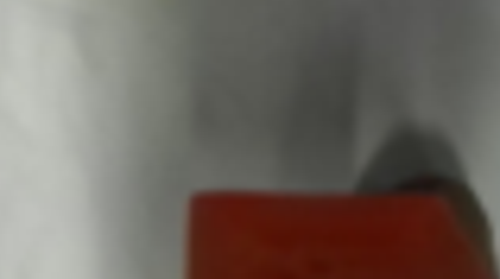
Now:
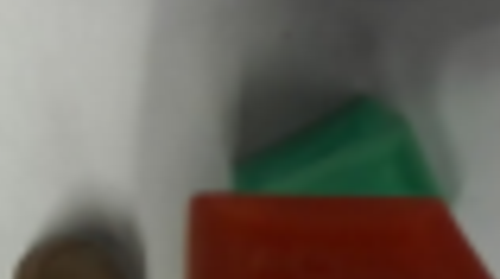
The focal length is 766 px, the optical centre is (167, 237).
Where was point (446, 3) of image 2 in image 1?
out of view
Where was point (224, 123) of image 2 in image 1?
out of view
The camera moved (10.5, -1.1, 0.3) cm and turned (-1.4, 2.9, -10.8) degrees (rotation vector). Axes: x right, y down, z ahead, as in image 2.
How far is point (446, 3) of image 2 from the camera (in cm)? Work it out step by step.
Same point in image 1: out of view, so can't triangulate
Depth by eye ~ 25.0 cm
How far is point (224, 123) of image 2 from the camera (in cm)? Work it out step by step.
Same point in image 1: out of view, so can't triangulate
Depth by eye ~ 26.4 cm
